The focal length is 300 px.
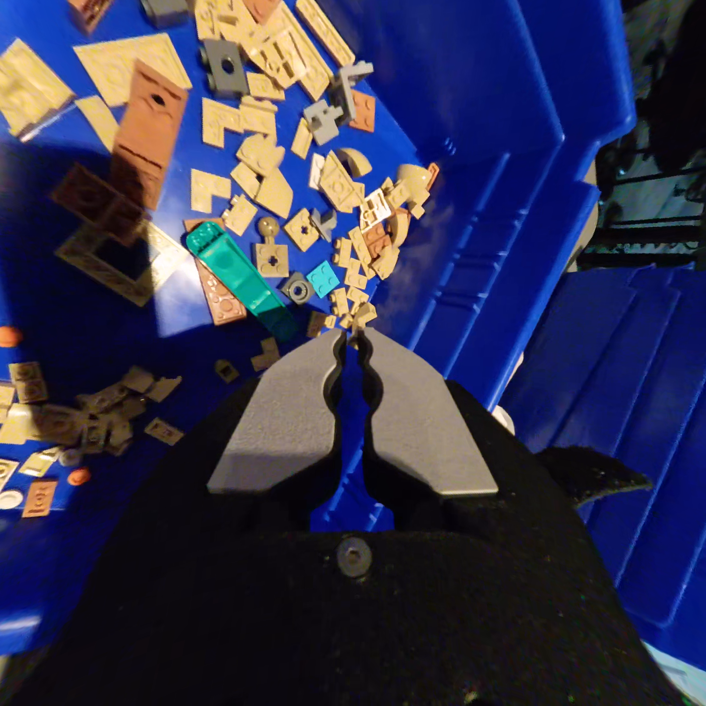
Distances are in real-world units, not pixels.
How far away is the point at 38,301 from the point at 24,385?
34 millimetres

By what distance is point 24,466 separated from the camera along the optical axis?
12.4 centimetres

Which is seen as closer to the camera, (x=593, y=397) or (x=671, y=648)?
(x=671, y=648)

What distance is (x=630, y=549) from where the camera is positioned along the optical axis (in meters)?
0.202

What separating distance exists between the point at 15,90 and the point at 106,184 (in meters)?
0.033

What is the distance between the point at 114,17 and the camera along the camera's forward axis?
107 millimetres

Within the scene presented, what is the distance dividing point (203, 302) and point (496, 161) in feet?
0.582

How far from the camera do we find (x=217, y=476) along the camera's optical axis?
0.217ft

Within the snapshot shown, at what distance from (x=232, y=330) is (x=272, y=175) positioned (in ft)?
0.259

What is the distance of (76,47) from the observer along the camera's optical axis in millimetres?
101

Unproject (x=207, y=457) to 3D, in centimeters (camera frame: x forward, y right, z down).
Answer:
(7.0, -3.4, 2.5)

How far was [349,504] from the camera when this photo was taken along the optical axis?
161 mm

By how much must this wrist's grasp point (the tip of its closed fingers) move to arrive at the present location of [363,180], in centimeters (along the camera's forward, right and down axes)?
(3.1, 0.6, -9.2)

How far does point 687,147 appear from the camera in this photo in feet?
4.154

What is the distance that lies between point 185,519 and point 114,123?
5.46 inches

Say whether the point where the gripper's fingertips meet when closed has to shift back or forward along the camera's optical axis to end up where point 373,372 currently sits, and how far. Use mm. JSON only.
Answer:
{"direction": "back", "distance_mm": 45}

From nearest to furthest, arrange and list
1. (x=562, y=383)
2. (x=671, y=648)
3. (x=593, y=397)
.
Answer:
(x=671, y=648) → (x=593, y=397) → (x=562, y=383)

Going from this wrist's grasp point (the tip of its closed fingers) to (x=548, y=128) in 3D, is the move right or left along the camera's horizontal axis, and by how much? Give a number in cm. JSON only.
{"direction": "right", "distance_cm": 9.5}

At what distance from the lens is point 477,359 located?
0.459 ft

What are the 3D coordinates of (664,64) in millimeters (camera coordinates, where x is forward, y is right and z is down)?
(1224, 1287, -1194)

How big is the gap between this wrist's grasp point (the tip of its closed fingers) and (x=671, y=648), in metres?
0.269

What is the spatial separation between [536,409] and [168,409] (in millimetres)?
308

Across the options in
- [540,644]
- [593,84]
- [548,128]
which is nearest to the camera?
[540,644]

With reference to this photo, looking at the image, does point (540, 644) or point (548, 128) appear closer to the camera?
point (540, 644)

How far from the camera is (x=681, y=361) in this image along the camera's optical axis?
23.5 cm

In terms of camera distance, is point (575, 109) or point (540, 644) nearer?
point (540, 644)

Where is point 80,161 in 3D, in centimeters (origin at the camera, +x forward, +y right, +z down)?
(11.1, -10.3, -7.2)
